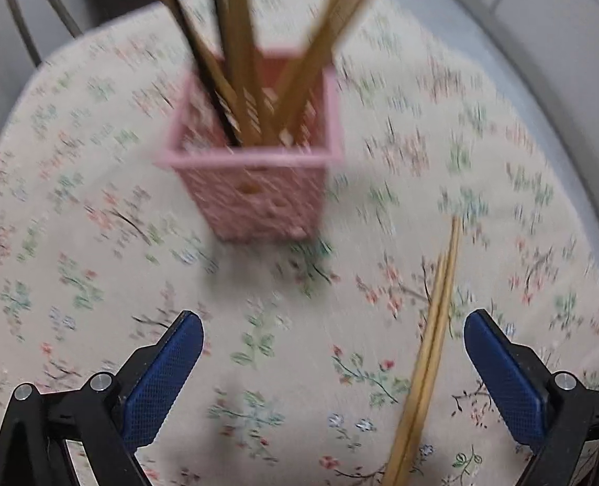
Need the farther of the spot at pixel (221, 60) and the spot at pixel (156, 251) from the camera. Answer in a sentence.
Between the spot at pixel (221, 60) and the spot at pixel (156, 251), the more distant from the lens is the spot at pixel (156, 251).
How big is the depth gap between the spot at pixel (159, 306) and the pink perforated plastic holder @ (252, 177), in centimeters? Answer in a sentence.
The difference in camera distance, the spot at pixel (159, 306) minus the pink perforated plastic holder @ (252, 177), is 6.5 cm.
How far do you reckon the spot at pixel (360, 182) is from the pink perforated plastic holder @ (252, 177), in centimeters? Answer in a sentence.
Going straight from the spot at pixel (360, 182) to the pink perforated plastic holder @ (252, 177) covers 12.1 cm.
camera distance: the spot at pixel (360, 182) less than the spot at pixel (518, 99)?
yes
Which lies at the greater depth: the spot at pixel (80, 157) or the spot at pixel (192, 36)? Answer in a sentence.
Of the pair the spot at pixel (80, 157) and the spot at pixel (192, 36), the one farther out is the spot at pixel (80, 157).
Q: distance between the spot at pixel (221, 60) and the spot at pixel (159, 306), in centimeters? Answer in a sentence.
The vector from the spot at pixel (221, 60) to the spot at pixel (159, 306) has a length of 15.7 cm.
